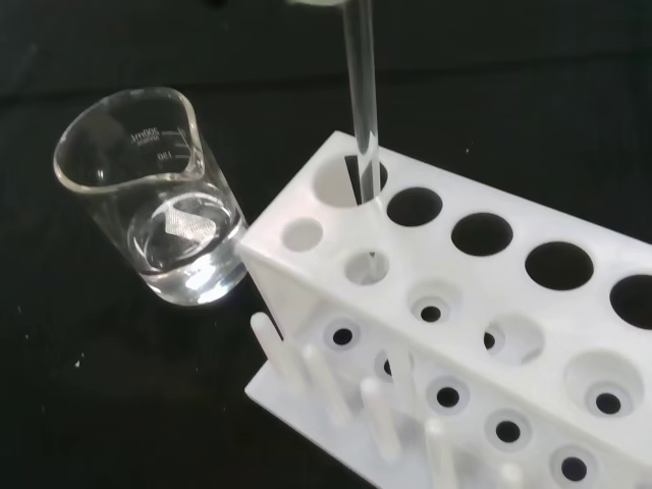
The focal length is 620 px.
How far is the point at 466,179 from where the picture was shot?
0.787 feet

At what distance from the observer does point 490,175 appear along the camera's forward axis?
35.5 centimetres

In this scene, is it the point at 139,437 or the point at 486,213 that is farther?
the point at 139,437

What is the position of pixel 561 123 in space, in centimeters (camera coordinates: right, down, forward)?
(13.6, -7.2, 36.8)

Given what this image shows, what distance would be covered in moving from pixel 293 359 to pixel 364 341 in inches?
1.58

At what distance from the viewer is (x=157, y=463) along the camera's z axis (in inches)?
11.51

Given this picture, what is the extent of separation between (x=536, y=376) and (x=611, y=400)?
0.099 meters

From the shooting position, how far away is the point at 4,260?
15.47 inches

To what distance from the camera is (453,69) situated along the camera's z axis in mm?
415

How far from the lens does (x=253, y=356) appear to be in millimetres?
316

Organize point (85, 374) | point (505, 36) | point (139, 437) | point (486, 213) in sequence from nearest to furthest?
point (486, 213) < point (139, 437) < point (85, 374) < point (505, 36)

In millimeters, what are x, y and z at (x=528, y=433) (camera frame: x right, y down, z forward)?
(83, 78, 261)

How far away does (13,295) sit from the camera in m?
0.373

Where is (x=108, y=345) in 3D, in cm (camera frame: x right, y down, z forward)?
(-11.9, 5.4, 33.8)

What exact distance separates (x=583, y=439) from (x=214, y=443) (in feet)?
0.570

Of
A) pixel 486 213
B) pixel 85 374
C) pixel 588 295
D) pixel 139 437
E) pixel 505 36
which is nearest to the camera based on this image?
pixel 588 295

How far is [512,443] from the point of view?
26.0 cm

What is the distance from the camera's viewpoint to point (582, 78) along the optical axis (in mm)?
386

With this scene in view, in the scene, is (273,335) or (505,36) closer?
(273,335)

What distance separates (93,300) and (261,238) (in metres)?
0.162

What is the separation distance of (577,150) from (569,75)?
0.210ft

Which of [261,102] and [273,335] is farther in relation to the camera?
[261,102]

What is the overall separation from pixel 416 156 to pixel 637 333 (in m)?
0.206
